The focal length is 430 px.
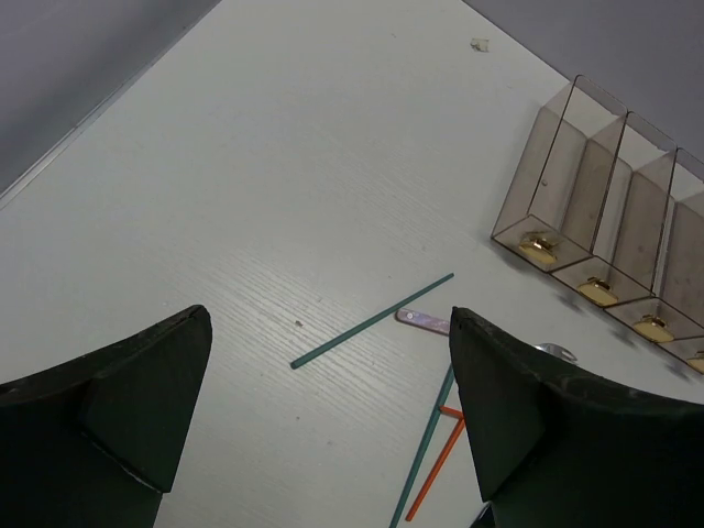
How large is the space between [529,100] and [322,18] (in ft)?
0.92

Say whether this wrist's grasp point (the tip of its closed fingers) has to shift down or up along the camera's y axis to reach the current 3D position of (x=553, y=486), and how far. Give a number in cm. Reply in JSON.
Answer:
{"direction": "down", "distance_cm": 2.2}

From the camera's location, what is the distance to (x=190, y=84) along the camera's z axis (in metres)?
0.42

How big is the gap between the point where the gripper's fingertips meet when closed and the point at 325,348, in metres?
0.24

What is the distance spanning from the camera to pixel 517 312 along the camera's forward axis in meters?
0.46

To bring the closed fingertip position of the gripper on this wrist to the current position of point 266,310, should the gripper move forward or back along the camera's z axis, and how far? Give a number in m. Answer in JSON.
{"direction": "forward", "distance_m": 0.231}

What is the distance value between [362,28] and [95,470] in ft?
1.78

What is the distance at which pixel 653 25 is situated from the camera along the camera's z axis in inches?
19.58

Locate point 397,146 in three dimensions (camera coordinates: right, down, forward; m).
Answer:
(0.059, -0.133, 0.474)

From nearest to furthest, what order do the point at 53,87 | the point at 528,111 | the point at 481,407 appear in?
1. the point at 481,407
2. the point at 53,87
3. the point at 528,111

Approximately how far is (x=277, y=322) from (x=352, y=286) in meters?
0.08

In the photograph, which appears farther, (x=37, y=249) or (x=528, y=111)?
(x=528, y=111)

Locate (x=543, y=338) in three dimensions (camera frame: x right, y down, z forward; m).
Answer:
(0.212, 0.074, 0.455)

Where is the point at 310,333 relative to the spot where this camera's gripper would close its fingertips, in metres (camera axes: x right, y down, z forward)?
(-0.024, 0.042, 0.236)

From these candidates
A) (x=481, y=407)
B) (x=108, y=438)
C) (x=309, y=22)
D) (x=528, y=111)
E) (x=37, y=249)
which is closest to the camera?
(x=108, y=438)

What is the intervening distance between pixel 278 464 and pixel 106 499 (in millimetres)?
283

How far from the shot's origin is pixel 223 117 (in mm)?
425

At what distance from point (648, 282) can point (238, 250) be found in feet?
1.60

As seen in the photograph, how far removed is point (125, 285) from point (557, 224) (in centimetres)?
46.2

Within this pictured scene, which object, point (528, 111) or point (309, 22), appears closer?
point (309, 22)

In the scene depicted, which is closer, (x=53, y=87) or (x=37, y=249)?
(x=37, y=249)

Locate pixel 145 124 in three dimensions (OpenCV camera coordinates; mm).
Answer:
(-185, -134, 400)

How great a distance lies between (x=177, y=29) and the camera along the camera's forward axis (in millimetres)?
440

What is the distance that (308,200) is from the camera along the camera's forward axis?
42.4 cm

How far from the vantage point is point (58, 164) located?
0.37 meters

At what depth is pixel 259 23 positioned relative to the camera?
46.9cm

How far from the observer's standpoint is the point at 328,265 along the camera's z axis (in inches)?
16.14
